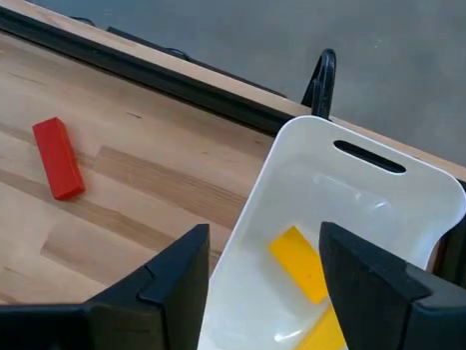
Prompt: In a swap of the red block at pixel (66,185) and the yellow block at pixel (294,253), is the red block at pixel (66,185)'s trip across the image toward the right or left?
Response: right

Prompt: Does a leftward nudge carry the white tray at pixel (318,185) toward the centre or away from the centre of the image?
Response: toward the centre

Prompt: Going from the bottom of the image toward the top, which do you get to later: the red block at pixel (66,185) or the yellow block at pixel (294,253)?
Response: the red block

Prompt: If this photo were rotated 180 degrees, which would then sit nearer the bottom edge, the yellow block at pixel (294,253) or the red block at pixel (66,185)?
Response: the red block

